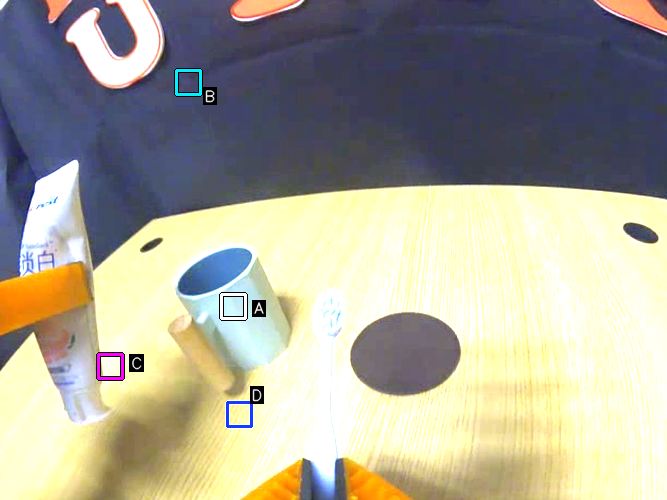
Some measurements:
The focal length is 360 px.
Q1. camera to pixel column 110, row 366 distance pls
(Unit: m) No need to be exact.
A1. Approximately 0.33 m

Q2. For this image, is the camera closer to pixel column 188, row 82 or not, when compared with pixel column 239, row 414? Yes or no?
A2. No

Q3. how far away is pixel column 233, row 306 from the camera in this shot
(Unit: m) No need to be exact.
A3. Approximately 0.25 m

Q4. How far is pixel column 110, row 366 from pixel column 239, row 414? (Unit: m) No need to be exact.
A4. Approximately 0.21 m

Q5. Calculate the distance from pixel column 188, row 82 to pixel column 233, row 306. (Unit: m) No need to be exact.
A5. Approximately 0.52 m

